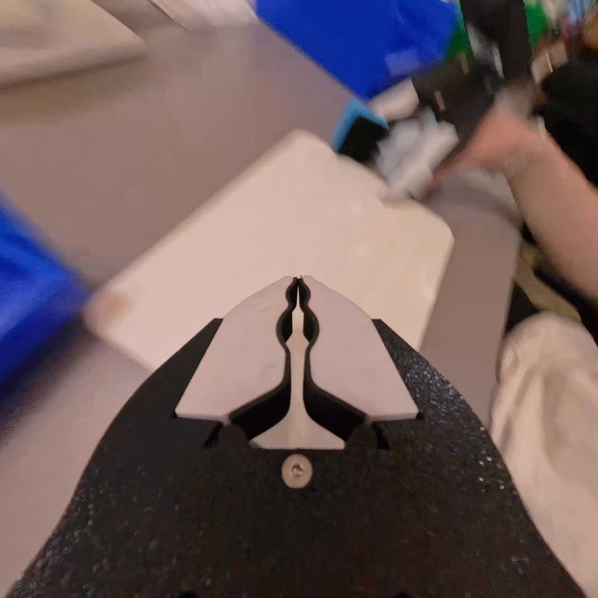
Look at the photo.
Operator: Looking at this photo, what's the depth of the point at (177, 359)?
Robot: About 7.8 cm
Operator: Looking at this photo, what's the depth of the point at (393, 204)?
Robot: About 31.1 cm
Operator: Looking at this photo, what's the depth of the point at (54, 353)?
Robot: About 15.9 cm
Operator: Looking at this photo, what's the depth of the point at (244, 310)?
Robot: About 9.9 cm
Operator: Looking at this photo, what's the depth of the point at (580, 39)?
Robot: About 77.9 cm
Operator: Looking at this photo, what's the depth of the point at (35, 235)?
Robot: About 18.6 cm
